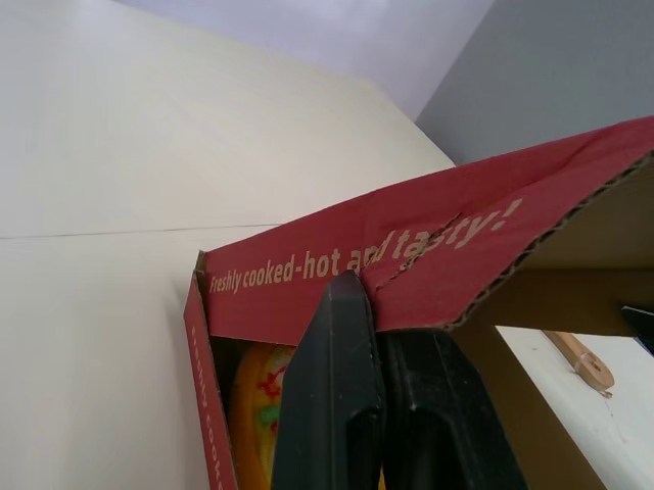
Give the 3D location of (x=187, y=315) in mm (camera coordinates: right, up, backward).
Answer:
(-76, -37, -223)

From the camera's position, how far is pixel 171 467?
0.18m

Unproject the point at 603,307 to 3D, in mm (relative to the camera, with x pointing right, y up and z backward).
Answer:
(159, -35, -237)

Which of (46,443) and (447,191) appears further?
(46,443)

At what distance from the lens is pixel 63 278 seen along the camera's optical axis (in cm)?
21.9

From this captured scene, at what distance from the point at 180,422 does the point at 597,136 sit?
20.2 cm

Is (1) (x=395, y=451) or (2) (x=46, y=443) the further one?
(2) (x=46, y=443)

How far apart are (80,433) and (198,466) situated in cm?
5.2

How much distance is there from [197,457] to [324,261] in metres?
0.13

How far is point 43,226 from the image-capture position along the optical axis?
23.5cm

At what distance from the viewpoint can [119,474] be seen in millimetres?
171

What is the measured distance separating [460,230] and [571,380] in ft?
1.39

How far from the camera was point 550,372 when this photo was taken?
0.40 meters

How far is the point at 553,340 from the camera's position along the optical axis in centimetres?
44.1

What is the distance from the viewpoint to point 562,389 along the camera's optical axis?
392 mm

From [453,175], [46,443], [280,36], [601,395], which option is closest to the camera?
[453,175]

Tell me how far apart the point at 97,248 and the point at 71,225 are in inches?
0.88

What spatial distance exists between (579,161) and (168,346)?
211 millimetres

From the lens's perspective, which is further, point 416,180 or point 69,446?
point 69,446

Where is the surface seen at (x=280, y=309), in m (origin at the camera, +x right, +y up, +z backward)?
(-0.015, -0.020, -0.131)

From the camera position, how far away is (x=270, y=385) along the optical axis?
0.644ft

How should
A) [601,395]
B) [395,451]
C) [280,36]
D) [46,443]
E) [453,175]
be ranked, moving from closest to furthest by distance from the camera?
[395,451]
[453,175]
[46,443]
[601,395]
[280,36]

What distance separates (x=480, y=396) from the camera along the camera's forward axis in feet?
0.20
